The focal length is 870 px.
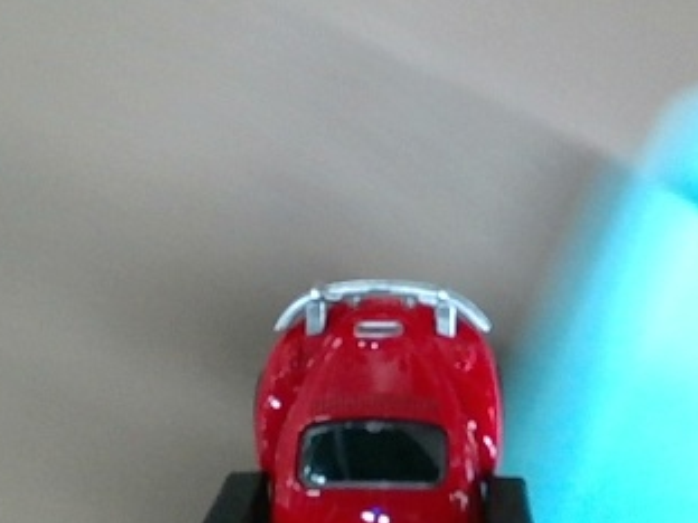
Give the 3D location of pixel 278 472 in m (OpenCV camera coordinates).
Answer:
(-0.012, 0.036, 0.153)

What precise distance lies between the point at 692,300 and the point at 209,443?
0.169 metres

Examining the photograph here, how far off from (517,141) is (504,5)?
0.149ft

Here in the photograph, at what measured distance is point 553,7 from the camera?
27.8 cm

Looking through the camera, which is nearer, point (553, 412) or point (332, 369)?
point (332, 369)

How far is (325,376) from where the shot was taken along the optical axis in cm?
15.8

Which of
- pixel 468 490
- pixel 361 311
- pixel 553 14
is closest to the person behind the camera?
pixel 468 490

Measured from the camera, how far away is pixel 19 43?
290mm

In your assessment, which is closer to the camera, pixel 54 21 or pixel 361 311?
pixel 361 311

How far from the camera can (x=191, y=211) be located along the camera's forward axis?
0.955ft

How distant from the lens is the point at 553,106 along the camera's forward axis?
28.1 centimetres

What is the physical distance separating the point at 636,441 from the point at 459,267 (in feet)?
0.278

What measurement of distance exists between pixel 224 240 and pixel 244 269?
1.2cm

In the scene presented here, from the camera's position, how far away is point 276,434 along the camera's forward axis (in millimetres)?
161

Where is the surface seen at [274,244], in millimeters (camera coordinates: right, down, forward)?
(-24, -6, 290)

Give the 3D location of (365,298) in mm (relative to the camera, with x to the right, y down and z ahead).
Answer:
(4, 7, 175)

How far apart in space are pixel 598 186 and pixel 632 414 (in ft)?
0.256

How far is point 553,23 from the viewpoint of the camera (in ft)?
0.914

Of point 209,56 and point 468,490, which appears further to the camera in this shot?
point 209,56

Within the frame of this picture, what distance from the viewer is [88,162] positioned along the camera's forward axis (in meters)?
0.292

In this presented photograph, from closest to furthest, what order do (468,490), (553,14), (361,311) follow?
1. (468,490)
2. (361,311)
3. (553,14)

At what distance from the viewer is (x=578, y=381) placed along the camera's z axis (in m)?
0.288

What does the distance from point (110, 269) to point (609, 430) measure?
0.175 m
